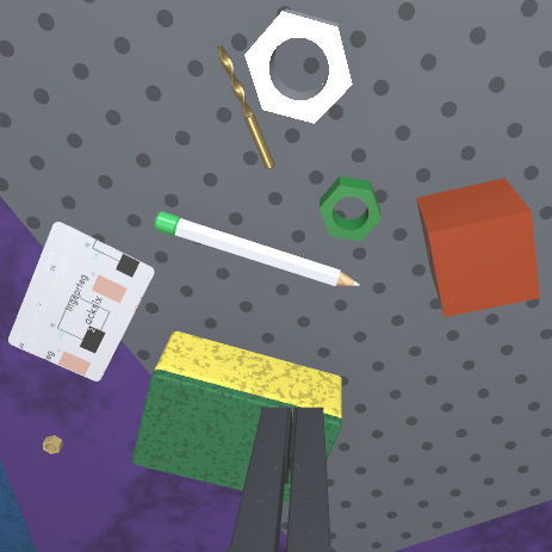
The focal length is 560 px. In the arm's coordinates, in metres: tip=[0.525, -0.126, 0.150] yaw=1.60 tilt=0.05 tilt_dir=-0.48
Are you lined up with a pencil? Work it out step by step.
Pencil: at (250, 249)
Going straight down, the gripper lands at: (313, 241)
Gap right in the image ≈ -0.030 m
Gap up in the image ≈ 0.000 m
Image right, in the arm's axes = (cos(yaw), sin(yaw)) = (cos(1.60), sin(1.60)) = (-0.029, 1.000)
Image up, in the arm's axes = (-sin(yaw), cos(yaw)) = (-1.000, -0.029)
Move = gap right * image right + gap up * image up = -0.030 * (-0.029, 1.000) + 0.000 * (-1.000, -0.029) = (0.001, -0.030) m
Goal = tip + move = (0.525, -0.126) + (0.001, -0.030) = (0.526, -0.156) m
Distance to move = sqrt(0.001^2 + (-0.030)^2) = 0.030 m
Lined up (within 0.02 m)? 0.030 >= 0.02, so no
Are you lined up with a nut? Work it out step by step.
Nut: at (358, 223)
Going straight down, the gripper lands at: (313, 241)
Gap right in the image ≈ 0.022 m
Gap up in the image ≈ 0.013 m
Image right, in the arm's axes = (cos(yaw), sin(yaw)) = (cos(1.60), sin(1.60)) = (-0.029, 1.000)
Image up, in the arm's axes = (-sin(yaw), cos(yaw)) = (-1.000, -0.029)
Move = gap right * image right + gap up * image up = 0.022 * (-0.029, 1.000) + 0.013 * (-1.000, -0.029) = (-0.014, 0.022) m
Goal = tip + move = (0.525, -0.126) + (-0.014, 0.022) = (0.511, -0.104) m
Distance to move = sqrt((-0.014)^2 + 0.022^2) = 0.026 m
Lined up (within 0.02 m)? 0.026 >= 0.02, so no
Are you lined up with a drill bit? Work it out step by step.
Drill bit: at (247, 110)
Going straight down, the gripper lands at: (313, 241)
Gap right in the image ≈ -0.028 m
Gap up in the image ≈ 0.066 m
Image right, in the arm's axes = (cos(yaw), sin(yaw)) = (cos(1.60), sin(1.60)) = (-0.029, 1.000)
Image up, in the arm's axes = (-sin(yaw), cos(yaw)) = (-1.000, -0.029)
Move = gap right * image right + gap up * image up = -0.028 * (-0.029, 1.000) + 0.066 * (-1.000, -0.029) = (-0.065, -0.030) m
Goal = tip + move = (0.525, -0.126) + (-0.065, -0.030) = (0.460, -0.156) m
Distance to move = sqrt((-0.065)^2 + (-0.030)^2) = 0.072 m
Lined up (within 0.02 m)? 0.072 >= 0.02, so no
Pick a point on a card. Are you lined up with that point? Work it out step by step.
Card: at (79, 302)
Going straight down, the gripper lands at: (313, 241)
Gap right in the image ≈ -0.125 m
Gap up in the image ≈ -0.037 m
Image right, in the arm's axes = (cos(yaw), sin(yaw)) = (cos(1.60), sin(1.60)) = (-0.029, 1.000)
Image up, in the arm's axes = (-sin(yaw), cos(yaw)) = (-1.000, -0.029)
Move = gap right * image right + gap up * image up = -0.125 * (-0.029, 1.000) + (-0.037) * (-1.000, -0.029) = (0.041, -0.124) m
Goal = tip + move = (0.525, -0.126) + (0.041, -0.124) = (0.566, -0.250) m
Distance to move = sqrt(0.041^2 + (-0.124)^2) = 0.131 m
Lined up (within 0.02 m)? 0.131 >= 0.02, so no
